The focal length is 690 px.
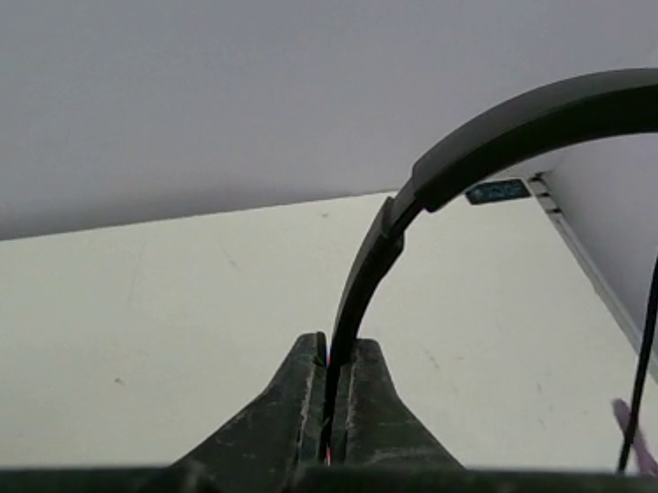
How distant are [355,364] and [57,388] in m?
0.539

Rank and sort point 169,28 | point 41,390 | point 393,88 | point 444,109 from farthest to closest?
point 444,109, point 393,88, point 41,390, point 169,28

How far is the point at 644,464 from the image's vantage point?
0.732 meters

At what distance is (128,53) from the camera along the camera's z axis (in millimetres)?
554

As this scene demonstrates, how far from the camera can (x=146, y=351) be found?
2.098ft

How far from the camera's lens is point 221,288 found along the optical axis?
0.703m

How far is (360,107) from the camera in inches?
27.88

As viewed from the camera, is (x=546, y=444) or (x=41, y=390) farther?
(x=546, y=444)

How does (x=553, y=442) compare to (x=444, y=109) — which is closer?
(x=553, y=442)

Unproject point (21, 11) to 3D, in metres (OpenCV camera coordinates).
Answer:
(-0.212, -0.162, 0.492)

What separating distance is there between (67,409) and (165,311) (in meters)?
0.129

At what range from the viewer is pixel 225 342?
66.9 cm

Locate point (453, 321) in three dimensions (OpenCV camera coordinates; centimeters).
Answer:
(14.1, 8.5, 76.8)

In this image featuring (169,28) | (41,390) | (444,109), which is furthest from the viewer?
(444,109)

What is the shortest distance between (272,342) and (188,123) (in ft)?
0.734

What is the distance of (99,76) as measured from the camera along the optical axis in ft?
1.842

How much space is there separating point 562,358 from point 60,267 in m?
0.550

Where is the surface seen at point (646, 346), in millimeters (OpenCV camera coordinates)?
(395, 124, 829)

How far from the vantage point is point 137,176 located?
2.222 ft

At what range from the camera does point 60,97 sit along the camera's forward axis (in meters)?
0.566

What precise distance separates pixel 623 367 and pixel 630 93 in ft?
2.572

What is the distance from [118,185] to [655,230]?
646mm

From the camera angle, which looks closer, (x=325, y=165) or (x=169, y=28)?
(x=169, y=28)
